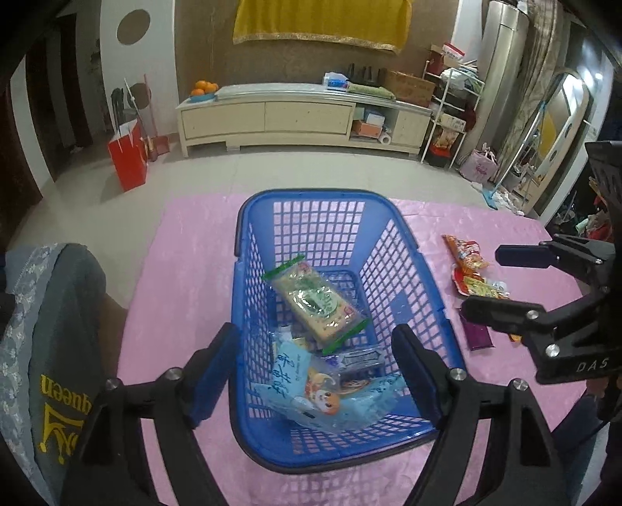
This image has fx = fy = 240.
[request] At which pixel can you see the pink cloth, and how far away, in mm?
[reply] <187, 280>, 312 millimeters
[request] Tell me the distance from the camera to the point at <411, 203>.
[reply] 476 millimeters
